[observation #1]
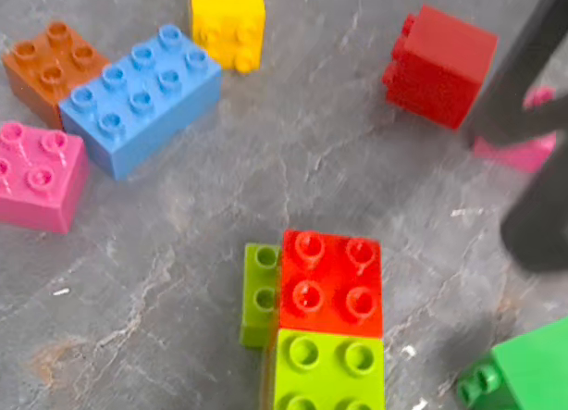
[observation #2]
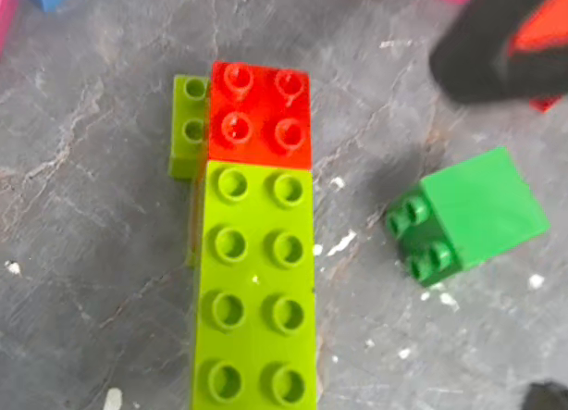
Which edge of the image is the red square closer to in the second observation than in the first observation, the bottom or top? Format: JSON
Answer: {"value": "top"}
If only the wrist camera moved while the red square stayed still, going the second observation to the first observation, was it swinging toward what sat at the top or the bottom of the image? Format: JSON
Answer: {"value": "the top"}
